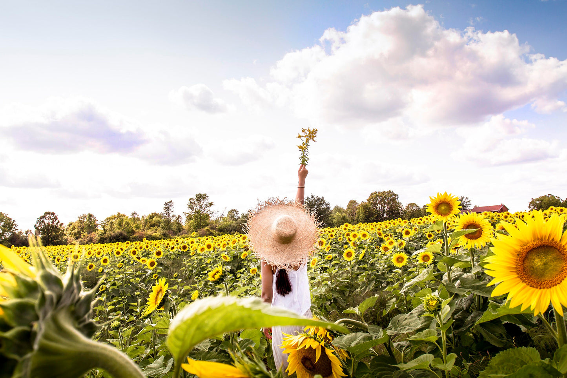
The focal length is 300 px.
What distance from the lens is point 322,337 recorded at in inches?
66.4

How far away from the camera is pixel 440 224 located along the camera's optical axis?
10.8ft

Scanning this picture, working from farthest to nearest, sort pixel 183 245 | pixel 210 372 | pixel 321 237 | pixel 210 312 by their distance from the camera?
pixel 183 245 > pixel 321 237 > pixel 210 372 > pixel 210 312

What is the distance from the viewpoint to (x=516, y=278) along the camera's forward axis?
1615 mm

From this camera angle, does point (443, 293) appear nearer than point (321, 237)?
Yes

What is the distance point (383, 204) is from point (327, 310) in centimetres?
4911

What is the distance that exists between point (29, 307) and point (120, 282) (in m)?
9.43

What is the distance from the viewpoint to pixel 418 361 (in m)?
1.80

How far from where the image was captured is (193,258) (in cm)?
1073

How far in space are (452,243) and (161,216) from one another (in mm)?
69117

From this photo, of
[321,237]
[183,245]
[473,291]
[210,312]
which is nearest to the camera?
[210,312]

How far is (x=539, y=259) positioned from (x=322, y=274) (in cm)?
551

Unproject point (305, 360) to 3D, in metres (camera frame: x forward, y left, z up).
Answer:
(1.68, -0.12, -0.94)

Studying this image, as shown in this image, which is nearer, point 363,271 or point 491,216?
point 363,271

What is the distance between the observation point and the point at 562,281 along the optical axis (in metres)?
1.50

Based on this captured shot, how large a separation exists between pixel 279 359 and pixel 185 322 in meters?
3.61

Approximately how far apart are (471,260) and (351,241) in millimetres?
6166

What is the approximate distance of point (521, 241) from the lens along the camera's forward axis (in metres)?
1.64

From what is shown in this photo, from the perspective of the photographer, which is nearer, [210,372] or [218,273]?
[210,372]

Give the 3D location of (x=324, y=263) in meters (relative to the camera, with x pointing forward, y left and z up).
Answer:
(8.16, -1.10, -1.98)

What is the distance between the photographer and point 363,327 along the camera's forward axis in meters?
2.08

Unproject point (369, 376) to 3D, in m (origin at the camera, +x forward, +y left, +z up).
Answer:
(2.04, -0.57, -1.26)

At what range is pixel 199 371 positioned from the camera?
2.35 ft
